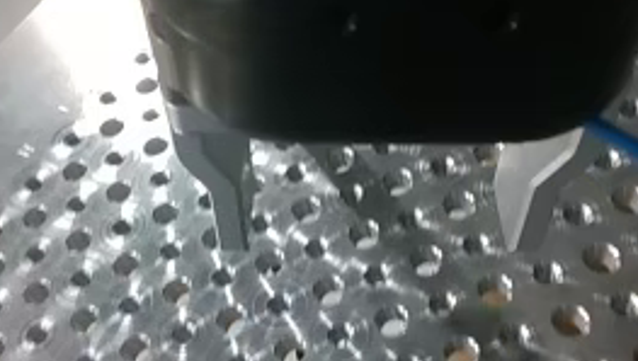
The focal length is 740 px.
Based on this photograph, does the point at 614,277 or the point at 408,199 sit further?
the point at 408,199

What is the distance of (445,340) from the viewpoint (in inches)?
7.42

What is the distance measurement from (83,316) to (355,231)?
83 millimetres

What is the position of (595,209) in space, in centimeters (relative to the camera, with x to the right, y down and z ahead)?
(7.5, 0.8, 19.9)

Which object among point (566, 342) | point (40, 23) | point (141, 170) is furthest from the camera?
point (40, 23)

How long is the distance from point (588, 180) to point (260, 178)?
0.315 feet

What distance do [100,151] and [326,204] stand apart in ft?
0.27

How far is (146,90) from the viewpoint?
10.22 inches

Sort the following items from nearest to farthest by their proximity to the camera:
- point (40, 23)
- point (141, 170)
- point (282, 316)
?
point (282, 316), point (141, 170), point (40, 23)

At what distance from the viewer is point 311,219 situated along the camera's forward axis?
0.22 m

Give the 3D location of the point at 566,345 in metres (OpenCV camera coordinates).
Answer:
(0.061, 0.041, 0.181)

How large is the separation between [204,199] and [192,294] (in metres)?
0.03

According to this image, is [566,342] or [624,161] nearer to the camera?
[566,342]

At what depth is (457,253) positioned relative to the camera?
201 millimetres

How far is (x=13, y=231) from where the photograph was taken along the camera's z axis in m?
0.24

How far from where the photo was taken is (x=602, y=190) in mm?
202

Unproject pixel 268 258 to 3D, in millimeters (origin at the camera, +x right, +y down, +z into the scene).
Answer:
(-15, 23, 213)

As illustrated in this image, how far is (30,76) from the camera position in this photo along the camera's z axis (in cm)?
27.6

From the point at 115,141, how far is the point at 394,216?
101mm

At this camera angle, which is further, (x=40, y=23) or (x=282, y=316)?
(x=40, y=23)

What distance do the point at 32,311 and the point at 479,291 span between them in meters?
0.13

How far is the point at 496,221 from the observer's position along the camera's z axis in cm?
20.4

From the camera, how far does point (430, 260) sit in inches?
8.03
